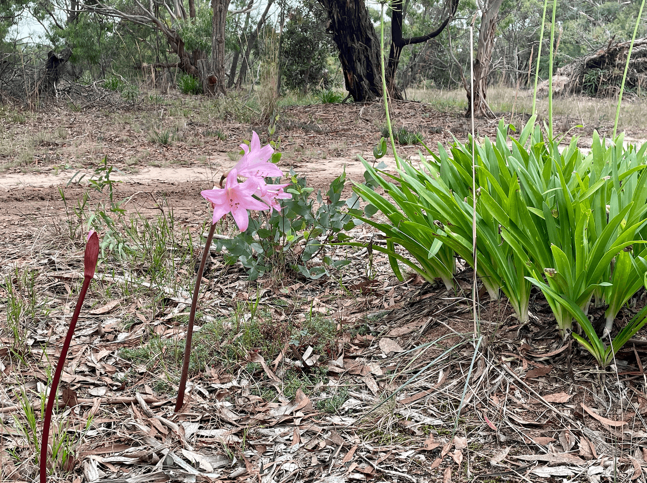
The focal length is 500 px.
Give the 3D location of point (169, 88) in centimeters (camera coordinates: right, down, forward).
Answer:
(-332, -328, 1077)

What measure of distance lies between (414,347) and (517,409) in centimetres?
47

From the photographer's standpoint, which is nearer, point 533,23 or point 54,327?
point 54,327

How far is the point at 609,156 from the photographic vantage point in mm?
2322

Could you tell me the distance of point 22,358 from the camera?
1903 mm

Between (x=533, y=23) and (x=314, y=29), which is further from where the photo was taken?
(x=533, y=23)

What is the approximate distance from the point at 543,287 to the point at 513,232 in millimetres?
275

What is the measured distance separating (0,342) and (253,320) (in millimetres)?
1020

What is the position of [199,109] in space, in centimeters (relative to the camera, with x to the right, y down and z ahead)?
(-210, -224, 850)

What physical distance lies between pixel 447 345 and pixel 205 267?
1517 millimetres

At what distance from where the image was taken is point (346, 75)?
32.0ft

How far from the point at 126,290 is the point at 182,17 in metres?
12.2

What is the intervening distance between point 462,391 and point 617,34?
21.5 m

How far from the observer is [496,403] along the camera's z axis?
169 centimetres

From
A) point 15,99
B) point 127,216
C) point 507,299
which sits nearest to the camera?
point 507,299

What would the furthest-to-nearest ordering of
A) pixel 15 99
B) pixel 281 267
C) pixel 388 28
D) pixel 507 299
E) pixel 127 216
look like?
pixel 388 28 → pixel 15 99 → pixel 127 216 → pixel 281 267 → pixel 507 299

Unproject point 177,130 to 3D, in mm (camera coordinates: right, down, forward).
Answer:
(-2038, -1542, 6980)

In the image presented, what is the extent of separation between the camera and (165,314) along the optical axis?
2.36 m

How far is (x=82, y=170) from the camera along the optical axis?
5.26 metres

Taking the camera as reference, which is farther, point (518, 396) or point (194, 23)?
point (194, 23)

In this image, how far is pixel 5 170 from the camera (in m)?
5.17

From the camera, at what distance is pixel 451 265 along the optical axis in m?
2.18

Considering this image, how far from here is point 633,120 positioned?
8.80 m
